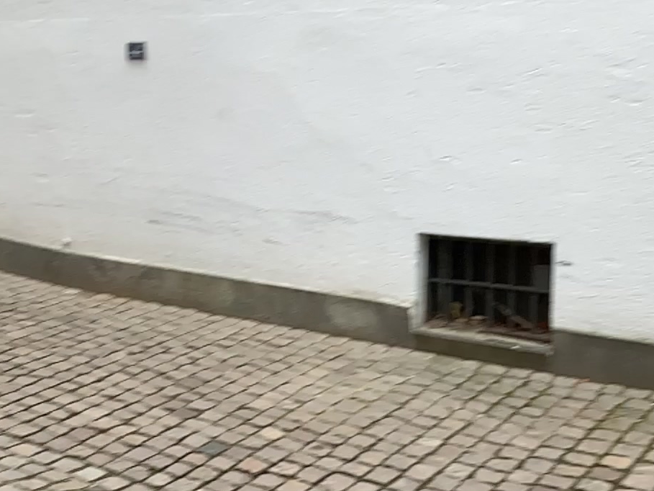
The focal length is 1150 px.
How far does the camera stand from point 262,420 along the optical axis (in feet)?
13.9

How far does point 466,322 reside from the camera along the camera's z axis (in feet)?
16.2

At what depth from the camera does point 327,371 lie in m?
4.67

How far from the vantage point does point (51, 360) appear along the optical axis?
15.9 ft

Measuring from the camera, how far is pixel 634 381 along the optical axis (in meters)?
4.38

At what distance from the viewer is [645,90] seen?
13.8ft

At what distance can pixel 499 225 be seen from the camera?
4.60m

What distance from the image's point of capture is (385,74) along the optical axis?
4805 mm
